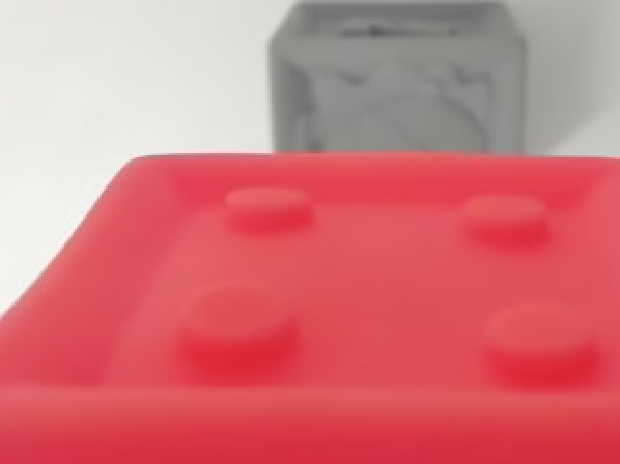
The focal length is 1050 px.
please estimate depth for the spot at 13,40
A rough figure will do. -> roughly 11 inches
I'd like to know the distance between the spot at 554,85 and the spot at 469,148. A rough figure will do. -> roughly 2 inches
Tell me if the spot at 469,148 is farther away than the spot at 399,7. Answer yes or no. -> no
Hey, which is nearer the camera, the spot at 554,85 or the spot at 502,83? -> the spot at 502,83
